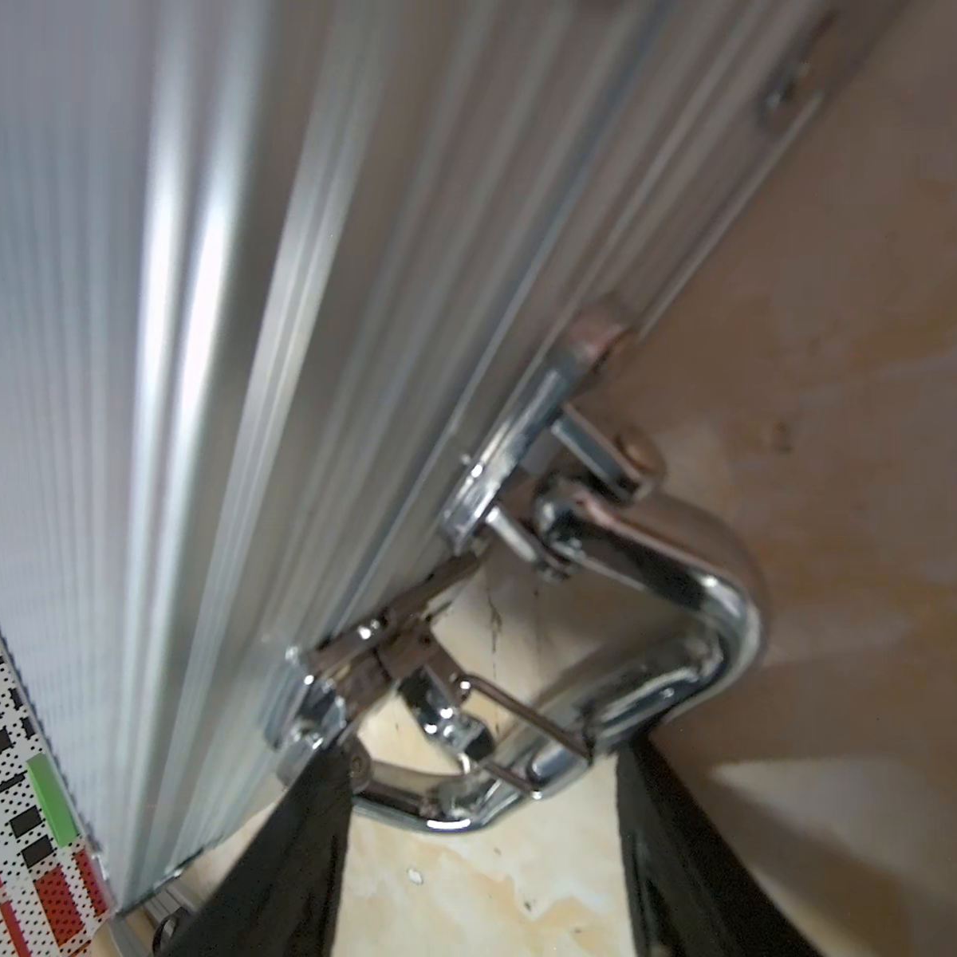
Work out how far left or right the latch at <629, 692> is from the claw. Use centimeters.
Right: 2.6 cm.
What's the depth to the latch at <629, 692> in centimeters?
8.5 cm.
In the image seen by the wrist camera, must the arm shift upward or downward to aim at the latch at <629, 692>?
Up.
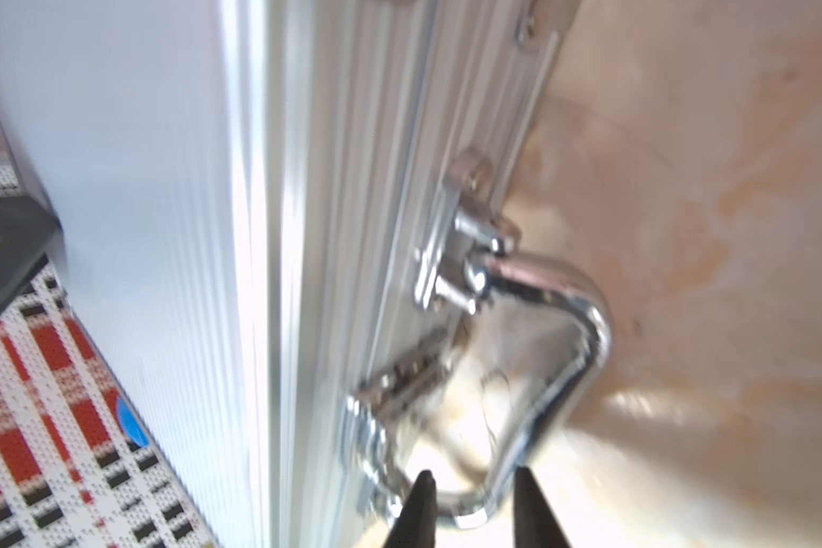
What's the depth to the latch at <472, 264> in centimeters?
7.6 cm.
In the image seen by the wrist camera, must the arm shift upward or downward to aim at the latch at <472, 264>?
Up.
